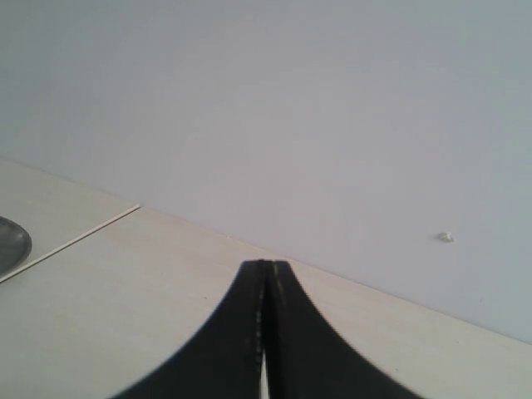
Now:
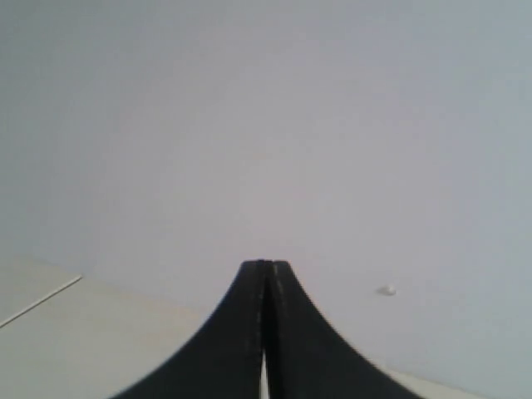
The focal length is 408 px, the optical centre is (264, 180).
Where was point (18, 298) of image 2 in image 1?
[82, 222]
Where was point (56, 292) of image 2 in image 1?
[116, 218]
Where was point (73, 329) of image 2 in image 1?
[132, 253]
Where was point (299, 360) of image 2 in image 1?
on the gripper
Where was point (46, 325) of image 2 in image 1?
[108, 247]
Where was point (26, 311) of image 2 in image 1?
[89, 234]
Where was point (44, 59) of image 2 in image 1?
out of view
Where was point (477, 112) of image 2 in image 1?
out of view
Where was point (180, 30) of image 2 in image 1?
out of view
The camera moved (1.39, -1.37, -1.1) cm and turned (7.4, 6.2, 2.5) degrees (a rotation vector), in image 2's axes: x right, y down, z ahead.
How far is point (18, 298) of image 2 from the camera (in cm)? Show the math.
In image 1: (82, 222)
Lens distortion: small
Without the rotation = (82, 222) rotated by (-7.4, -6.2, -2.5) degrees = (24, 290)
Parallax in y = 290 - 298 = -8 px, too small to triangulate
Depth ≈ 60.3 cm
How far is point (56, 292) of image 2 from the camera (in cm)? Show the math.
In image 1: (116, 218)
Lens distortion: small
Without the rotation = (116, 218) rotated by (-7.4, -6.2, -2.5) degrees = (63, 283)
Parallax in y = 283 - 292 = -9 px, too small to triangulate
Depth ≈ 64.2 cm
